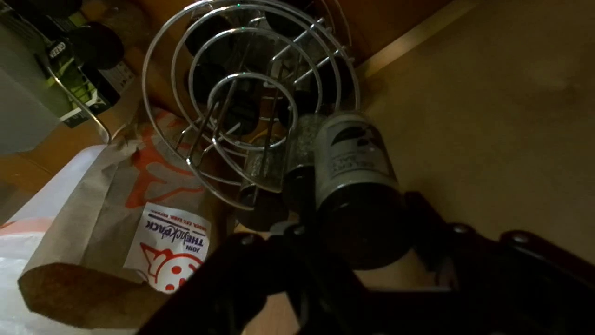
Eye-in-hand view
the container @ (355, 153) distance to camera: 16.8 cm
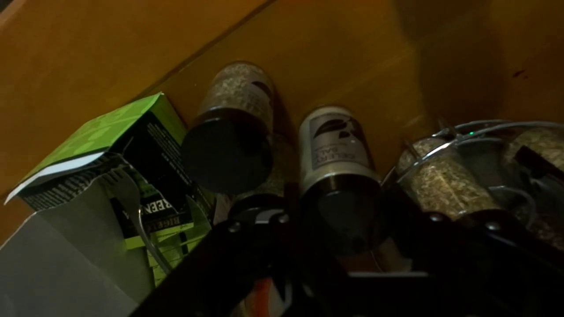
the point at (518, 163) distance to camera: 21.9 cm
